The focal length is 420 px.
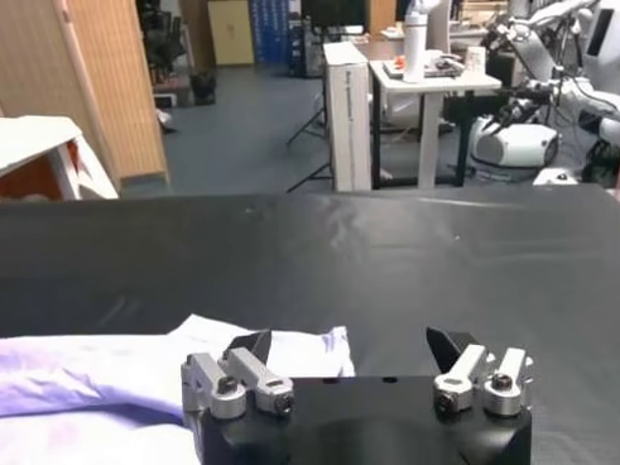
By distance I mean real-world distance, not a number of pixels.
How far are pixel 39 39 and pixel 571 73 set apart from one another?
228.4 centimetres

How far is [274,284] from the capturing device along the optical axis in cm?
44.4

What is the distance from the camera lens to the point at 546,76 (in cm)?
235.8

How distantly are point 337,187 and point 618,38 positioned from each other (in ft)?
3.915

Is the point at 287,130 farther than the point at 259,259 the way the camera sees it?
Yes

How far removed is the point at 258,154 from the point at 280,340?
309.8 centimetres

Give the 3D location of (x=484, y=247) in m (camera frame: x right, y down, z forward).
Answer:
(0.204, 0.017, 0.476)

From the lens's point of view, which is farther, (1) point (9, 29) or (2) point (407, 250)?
(1) point (9, 29)

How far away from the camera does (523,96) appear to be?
1383 millimetres

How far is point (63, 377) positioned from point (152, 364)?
63mm

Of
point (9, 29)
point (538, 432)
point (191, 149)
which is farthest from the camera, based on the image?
point (191, 149)

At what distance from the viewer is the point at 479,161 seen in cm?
264.2

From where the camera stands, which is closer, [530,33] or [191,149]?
[530,33]

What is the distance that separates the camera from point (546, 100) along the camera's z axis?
4.529 ft

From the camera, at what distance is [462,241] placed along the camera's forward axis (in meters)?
0.487

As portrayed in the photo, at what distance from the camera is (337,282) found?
0.440 meters

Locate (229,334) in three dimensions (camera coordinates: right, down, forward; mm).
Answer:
(-73, 92, 380)

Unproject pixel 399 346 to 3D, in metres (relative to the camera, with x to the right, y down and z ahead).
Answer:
(0.078, 0.099, 0.355)

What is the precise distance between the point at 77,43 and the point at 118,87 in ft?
1.156

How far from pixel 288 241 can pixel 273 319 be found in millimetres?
137

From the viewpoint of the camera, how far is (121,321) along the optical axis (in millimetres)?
411

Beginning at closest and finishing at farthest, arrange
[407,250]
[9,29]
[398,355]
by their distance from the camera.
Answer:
1. [398,355]
2. [407,250]
3. [9,29]

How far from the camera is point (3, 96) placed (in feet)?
7.111
